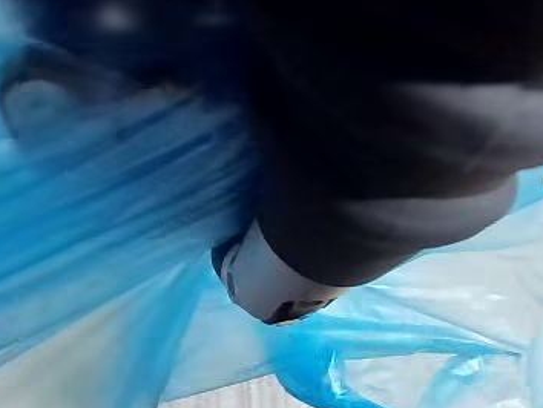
What distance separates the point at (x=359, y=149) from the camera? Roughly is fine. Answer: ~7 cm.
Tell me whether the point at (x=82, y=243) is closer to the camera than the point at (x=80, y=36). Answer: No.
In terms of distance to the camera, which is greater: the point at (x=276, y=230) or the point at (x=476, y=180)? Answer: The point at (x=276, y=230).
Can you tell how far the point at (x=302, y=267) is from the camera? Roughly is fine. Answer: ~10 cm.
Estimate depth: the point at (x=447, y=221). Roughly is fine. Answer: ~8 cm.
